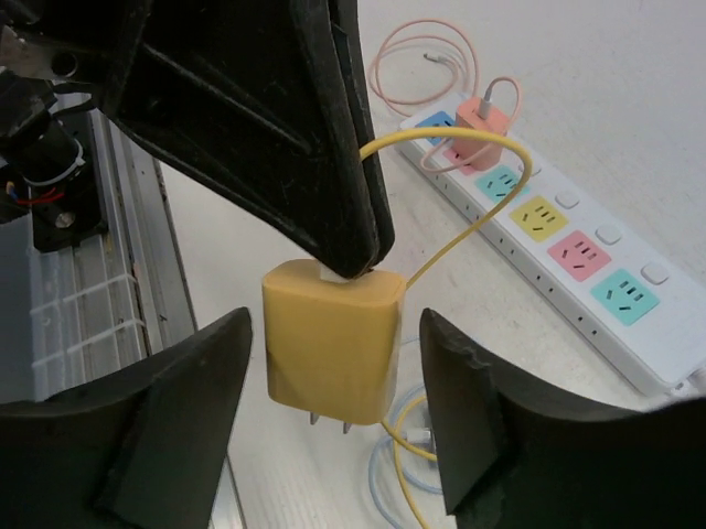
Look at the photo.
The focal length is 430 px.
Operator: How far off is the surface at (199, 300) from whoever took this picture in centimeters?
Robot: 37.5 cm
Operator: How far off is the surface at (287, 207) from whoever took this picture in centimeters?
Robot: 12.2 cm
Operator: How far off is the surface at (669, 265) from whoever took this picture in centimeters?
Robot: 30.9 cm
